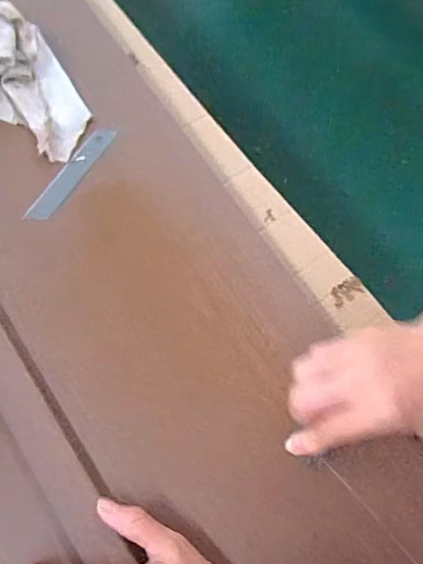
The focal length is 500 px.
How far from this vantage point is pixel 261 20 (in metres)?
1.918

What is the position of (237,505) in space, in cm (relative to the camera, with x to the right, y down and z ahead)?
(1.9, 15.4, 33.2)

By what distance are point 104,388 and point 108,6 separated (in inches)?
15.18

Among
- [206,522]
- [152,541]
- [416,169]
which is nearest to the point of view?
[152,541]

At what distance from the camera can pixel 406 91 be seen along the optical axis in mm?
1757

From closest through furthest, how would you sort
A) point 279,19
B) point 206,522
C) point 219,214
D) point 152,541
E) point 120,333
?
point 152,541 < point 206,522 < point 120,333 < point 219,214 < point 279,19

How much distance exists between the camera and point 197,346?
0.378m

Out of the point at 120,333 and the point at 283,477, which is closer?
the point at 283,477

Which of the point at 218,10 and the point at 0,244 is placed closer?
the point at 0,244

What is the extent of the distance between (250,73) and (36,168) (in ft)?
5.543

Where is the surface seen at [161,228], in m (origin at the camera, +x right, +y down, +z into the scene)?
(-0.040, -0.041, 0.413)

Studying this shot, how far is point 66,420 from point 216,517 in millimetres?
126

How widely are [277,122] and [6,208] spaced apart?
1.690m

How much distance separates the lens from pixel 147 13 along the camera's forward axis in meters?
1.920

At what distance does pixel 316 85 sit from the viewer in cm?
191.6

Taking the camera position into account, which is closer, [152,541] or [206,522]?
[152,541]

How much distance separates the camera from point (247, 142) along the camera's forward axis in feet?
6.446

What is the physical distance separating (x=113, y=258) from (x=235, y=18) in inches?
70.17

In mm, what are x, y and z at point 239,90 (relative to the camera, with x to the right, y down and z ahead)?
(98, -690, 1986)

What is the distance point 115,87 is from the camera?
458 millimetres

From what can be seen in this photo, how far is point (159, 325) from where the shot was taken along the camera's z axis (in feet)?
1.251

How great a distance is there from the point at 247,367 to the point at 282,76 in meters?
1.772

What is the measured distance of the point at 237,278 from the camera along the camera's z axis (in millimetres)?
397
